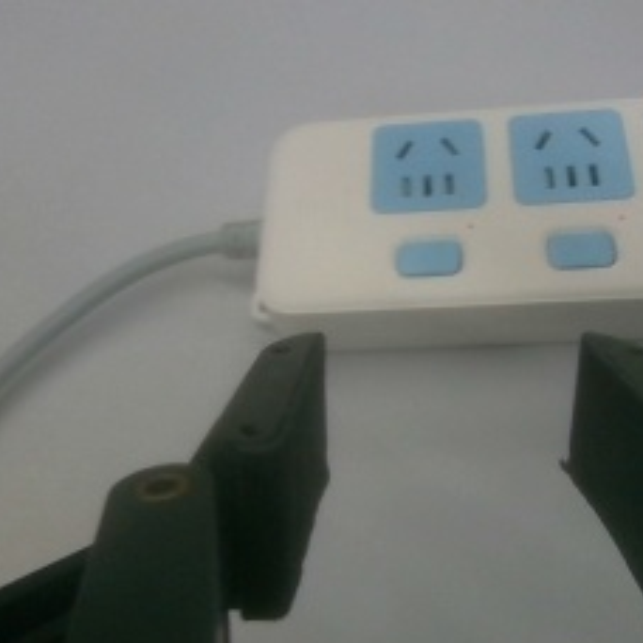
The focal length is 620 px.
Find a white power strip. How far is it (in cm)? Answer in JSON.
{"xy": [562, 224], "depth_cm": 17.2}
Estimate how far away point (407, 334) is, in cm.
18.0
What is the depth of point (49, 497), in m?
0.19
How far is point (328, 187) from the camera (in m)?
0.19
